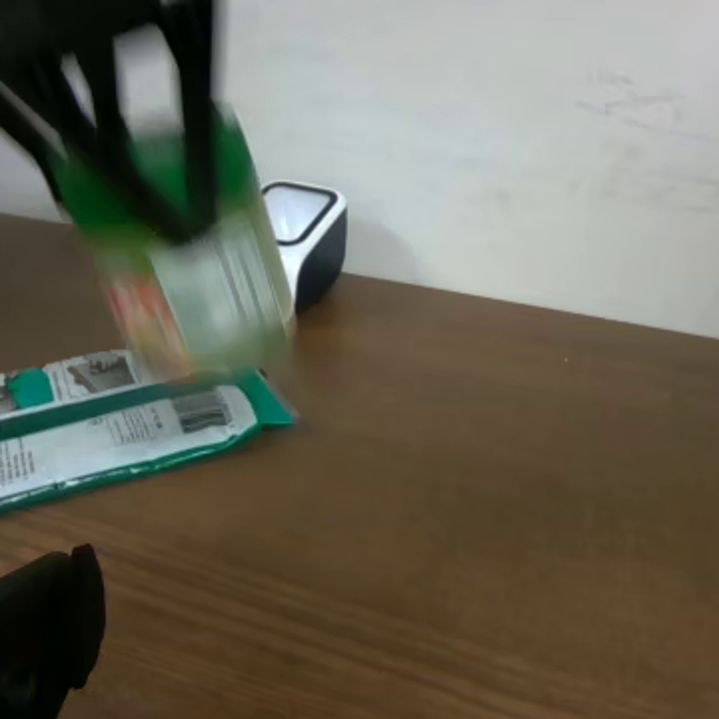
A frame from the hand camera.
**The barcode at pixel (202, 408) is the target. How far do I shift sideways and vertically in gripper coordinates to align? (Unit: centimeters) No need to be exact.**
You'd move 13 cm left and 12 cm down.

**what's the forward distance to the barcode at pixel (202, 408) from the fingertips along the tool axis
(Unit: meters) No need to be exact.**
Something like 0.28 m.

